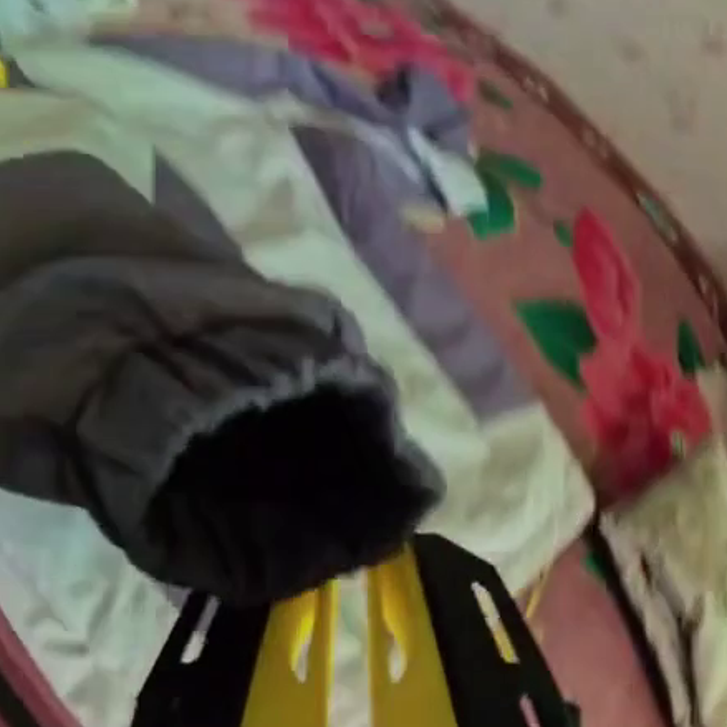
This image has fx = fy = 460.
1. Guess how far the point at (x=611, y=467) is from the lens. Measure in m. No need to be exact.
0.49
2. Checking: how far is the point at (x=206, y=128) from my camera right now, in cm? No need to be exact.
45
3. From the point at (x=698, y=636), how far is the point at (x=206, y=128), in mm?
688
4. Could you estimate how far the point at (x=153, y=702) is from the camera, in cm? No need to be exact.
6
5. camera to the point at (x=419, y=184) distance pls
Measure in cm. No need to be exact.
55
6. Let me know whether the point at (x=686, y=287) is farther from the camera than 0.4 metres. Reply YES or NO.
YES
